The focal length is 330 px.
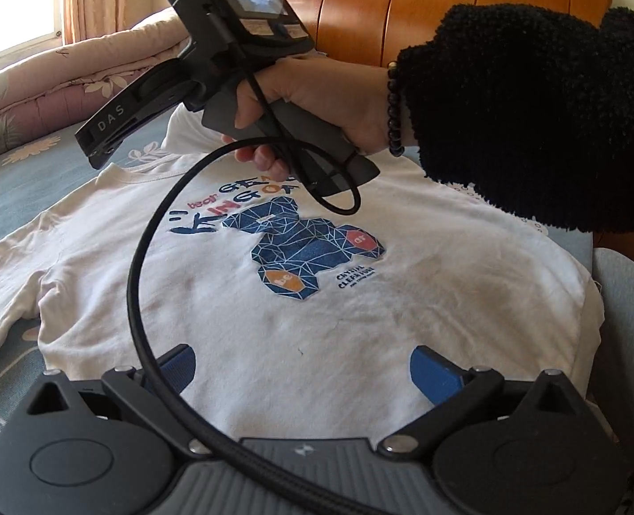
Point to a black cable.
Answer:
[134, 272]

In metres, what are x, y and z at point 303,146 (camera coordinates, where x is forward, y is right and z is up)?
(0.189, -0.008, 0.066)

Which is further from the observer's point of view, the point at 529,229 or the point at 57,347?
the point at 529,229

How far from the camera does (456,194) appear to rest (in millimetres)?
343

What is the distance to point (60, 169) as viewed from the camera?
37.5 centimetres

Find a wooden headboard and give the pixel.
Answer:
(440, 10)

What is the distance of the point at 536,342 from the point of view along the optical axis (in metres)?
0.18

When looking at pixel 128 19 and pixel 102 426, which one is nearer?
pixel 102 426

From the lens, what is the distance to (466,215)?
30.5 cm

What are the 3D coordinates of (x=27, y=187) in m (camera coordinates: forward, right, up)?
(0.330, -0.413, 0.107)

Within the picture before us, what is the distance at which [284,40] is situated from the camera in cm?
16.7

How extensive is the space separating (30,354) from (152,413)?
0.16 m

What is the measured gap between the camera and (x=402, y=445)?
0.06m

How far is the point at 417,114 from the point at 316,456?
6.36 inches

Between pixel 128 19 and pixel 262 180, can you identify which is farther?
pixel 128 19

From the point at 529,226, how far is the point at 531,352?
17.1 cm

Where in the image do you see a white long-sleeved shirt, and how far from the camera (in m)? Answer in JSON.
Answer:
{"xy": [351, 307], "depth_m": 0.197}

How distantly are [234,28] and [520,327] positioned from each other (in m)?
0.26

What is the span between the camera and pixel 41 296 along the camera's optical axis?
16.9cm

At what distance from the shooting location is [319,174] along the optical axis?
0.20 metres
